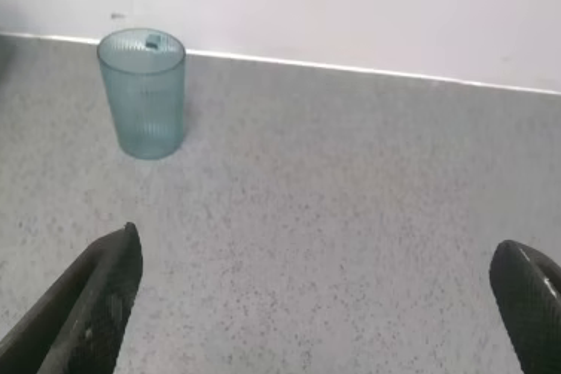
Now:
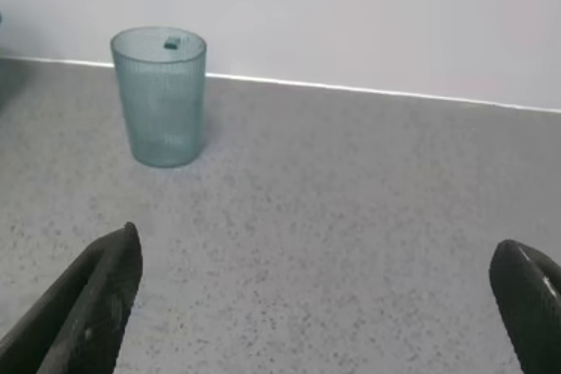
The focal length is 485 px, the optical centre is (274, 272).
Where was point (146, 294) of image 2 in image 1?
[142, 287]
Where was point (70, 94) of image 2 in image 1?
[56, 77]
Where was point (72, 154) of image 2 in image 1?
[64, 145]
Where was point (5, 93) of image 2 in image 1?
out of view
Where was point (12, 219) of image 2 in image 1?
[18, 216]
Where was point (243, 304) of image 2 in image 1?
[221, 293]
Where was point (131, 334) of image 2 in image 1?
[130, 322]
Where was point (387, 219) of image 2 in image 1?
[347, 209]
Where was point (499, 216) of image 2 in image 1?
[445, 204]
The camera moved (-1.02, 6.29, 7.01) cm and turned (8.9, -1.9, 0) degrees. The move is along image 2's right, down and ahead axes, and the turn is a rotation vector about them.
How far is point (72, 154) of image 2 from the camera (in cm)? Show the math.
Match in image 1: (64, 145)
Lens distortion: small
Without the rotation = (64, 145) rotated by (-8.9, 1.9, 0) degrees = (88, 224)
Shift in y = 224 - 154 = 70 px
Pixels from centre = 224 - 272 = -48 px
Depth = (focal length * move down - pixels from centre * move ahead) / shift = (485 * 6.29 - (-48) * 7.01) / 70 = (3050.65 - (-336.48)) / 70 = 3387.13 / 70 = 48.4 cm
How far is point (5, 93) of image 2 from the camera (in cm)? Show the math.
Match in image 1: out of view, so can't triangulate
Depth by eye: about 56.1 cm
